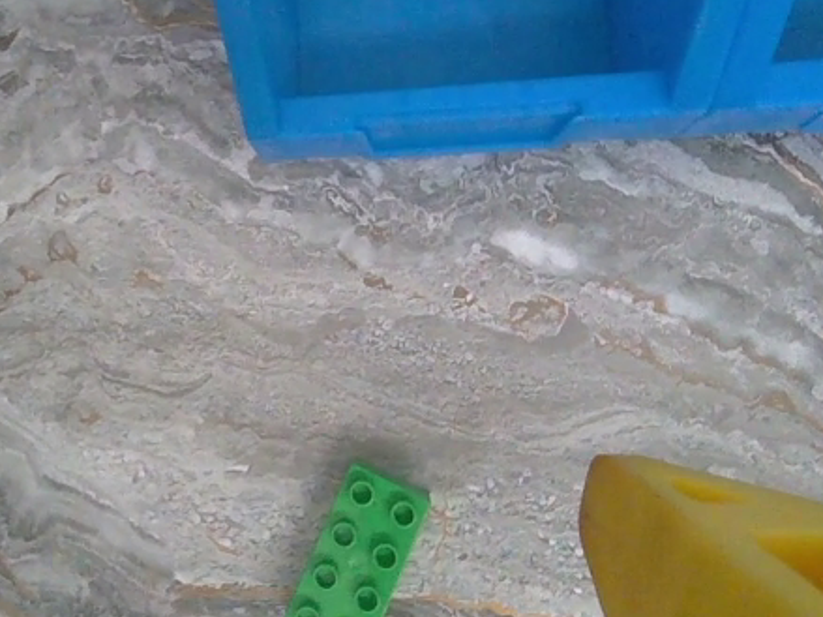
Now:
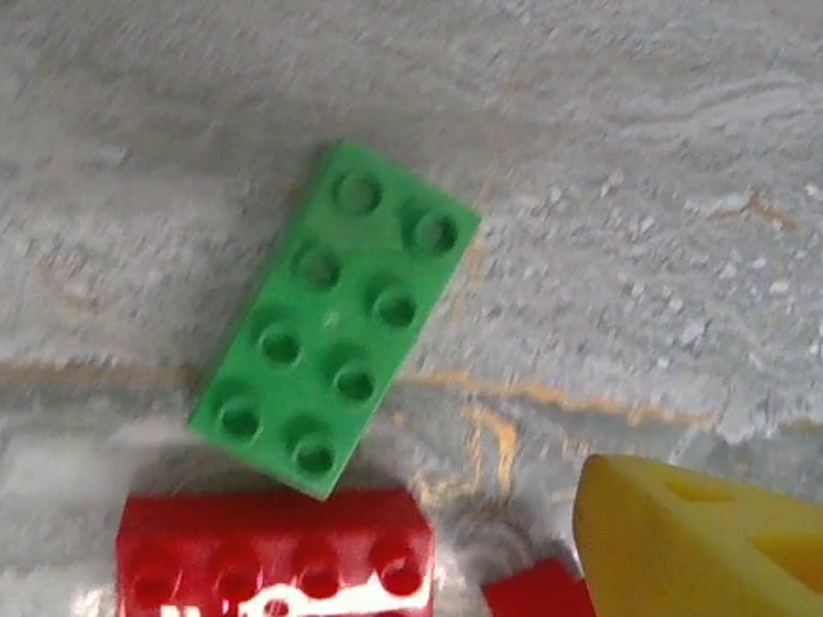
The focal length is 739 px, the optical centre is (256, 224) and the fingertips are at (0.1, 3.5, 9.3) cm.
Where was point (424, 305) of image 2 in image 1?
[400, 554]
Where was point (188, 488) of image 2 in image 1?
out of view
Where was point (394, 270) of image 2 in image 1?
[383, 534]
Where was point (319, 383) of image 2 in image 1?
[348, 598]
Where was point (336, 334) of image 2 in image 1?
[355, 570]
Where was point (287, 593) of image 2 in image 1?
out of view
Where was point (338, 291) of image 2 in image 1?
[354, 546]
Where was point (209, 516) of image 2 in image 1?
out of view
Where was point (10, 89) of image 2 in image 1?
[190, 435]
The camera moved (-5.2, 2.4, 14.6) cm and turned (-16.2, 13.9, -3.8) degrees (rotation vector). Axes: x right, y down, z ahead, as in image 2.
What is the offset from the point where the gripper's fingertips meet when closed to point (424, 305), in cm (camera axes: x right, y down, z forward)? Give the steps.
Match in image 1: (400, 554)
Lens distortion: small
Without the rotation = (400, 554) rotated by (16.2, -13.9, 3.8) degrees = (200, 325)
Disparity in x = 200 - 424 = -224 px
Pixels from centre = 200 - 256 = -56 px
Depth = (focal length * move right - pixels from centre * move ahead) / disparity = (739 * (-5.2) - (-56) * 14.6) / (-224) = (-3842.8 - (-817.6)) / (-224) = -3025.2 / (-224) = 13.5 cm
Right of the camera = (x - centre x) * depth / focal length = (424 - 256) * 13.5 / 739 = 3.1 cm
Down from the camera = (y - centre y) * depth / focal length = (305 - 224) * 13.5 / 739 = 1.5 cm
Offset = (right, down, depth) - fingertips = (3.1, 1.5, 13.5) - (0.1, 3.5, 9.3) = (3.0, -2.0, 4.2) cm
Would the fingertips close on that exact spot? no
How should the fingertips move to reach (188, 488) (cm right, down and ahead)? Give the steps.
Match in image 1: out of view, so can't triangulate
Depth by eye ~ 16.3 cm
Right of the camera = (x - centre x) * depth / focal length = (188 - 256) * 16.3 / 739 = -1.5 cm
Down from the camera = (y - centre y) * depth / focal length = (488 - 224) * 16.3 / 739 = 5.8 cm
Offset = (right, down, depth) - fingertips = (-1.5, 5.8, 16.3) - (0.1, 3.5, 9.3) = (-1.6, 2.3, 7.0) cm
Would the fingertips close on that exact spot? no
